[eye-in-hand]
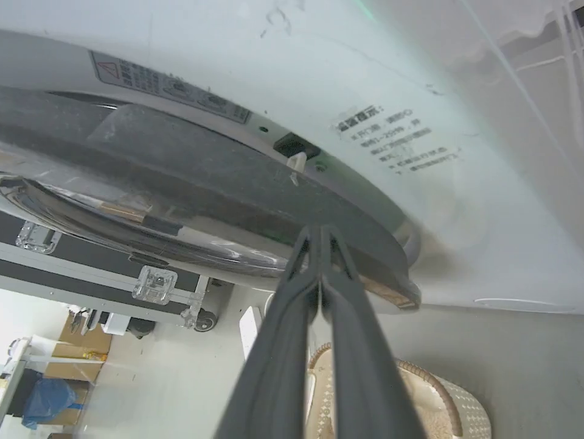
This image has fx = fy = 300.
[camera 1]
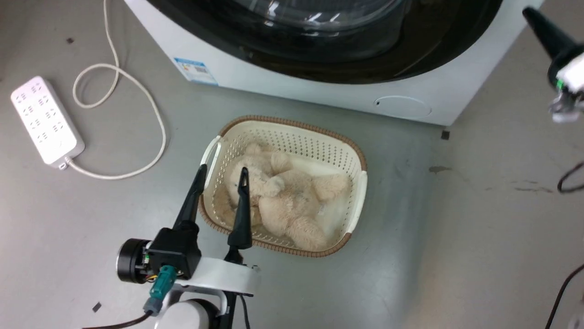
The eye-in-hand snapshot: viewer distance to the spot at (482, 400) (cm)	43
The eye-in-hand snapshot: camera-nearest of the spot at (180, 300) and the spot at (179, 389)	spot at (180, 300)
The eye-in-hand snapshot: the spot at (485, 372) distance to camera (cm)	44
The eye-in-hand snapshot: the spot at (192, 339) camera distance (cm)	148
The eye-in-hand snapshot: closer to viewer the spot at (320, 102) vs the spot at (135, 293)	spot at (320, 102)
